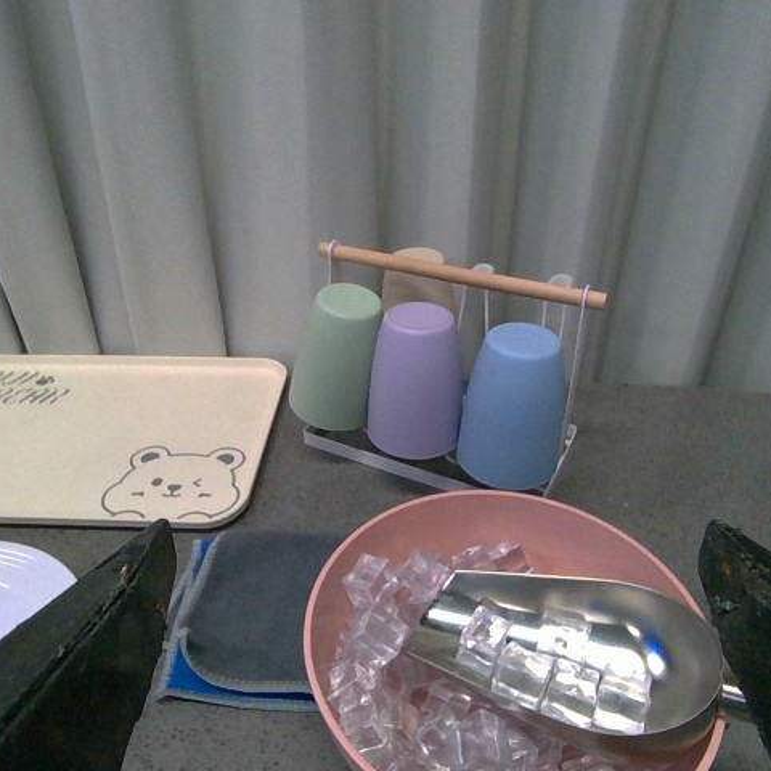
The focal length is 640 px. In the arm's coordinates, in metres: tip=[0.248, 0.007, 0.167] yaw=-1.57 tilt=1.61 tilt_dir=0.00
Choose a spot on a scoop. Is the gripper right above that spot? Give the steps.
Scoop: at (640, 625)
Spot straight below the gripper: below the picture
Offset right in the picture: about 0.117 m
Offset up in the picture: about 0.143 m
Picture right, in the arm's axes = (cos(yaw), sin(yaw)) = (cos(-1.57), sin(-1.57)) = (0.001, -1.000)
Picture up, in the arm's axes = (-sin(yaw), cos(yaw)) = (1.000, 0.001)
Move = offset right * picture right + offset up * picture up = 0.117 * (0.001, -1.000) + 0.143 * (1.000, 0.001) = (0.143, -0.117) m
Goal = tip + move = (0.248, 0.007) + (0.143, -0.117) = (0.391, -0.110) m
Length of the move = sqrt(0.143^2 + (-0.117)^2) = 0.185 m
Lined up (within 0.02 m)? 0.185 >= 0.02, so no
